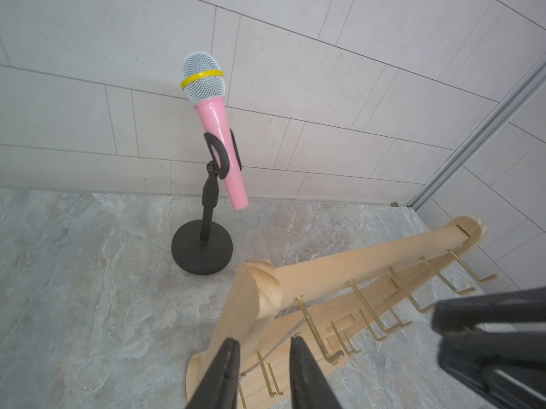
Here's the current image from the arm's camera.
the spot at pixel (456,390) or the spot at pixel (391,282) nearer to camera
Answer: It looks like the spot at pixel (391,282) is nearer.
the spot at pixel (367,133) or the spot at pixel (12,246) nearer to camera
Answer: It looks like the spot at pixel (12,246) is nearer.
the spot at pixel (36,376) or the spot at pixel (63,137) nearer to camera
Answer: It looks like the spot at pixel (36,376) is nearer.
How far away from the viewer does the spot at pixel (41,156) sit?
Answer: That's 15.6 inches.
I need the actual distance from the spot at pixel (456,390) to the spot at pixel (36,376), not the on-screen one.
Answer: Straight line: 24.1 inches.
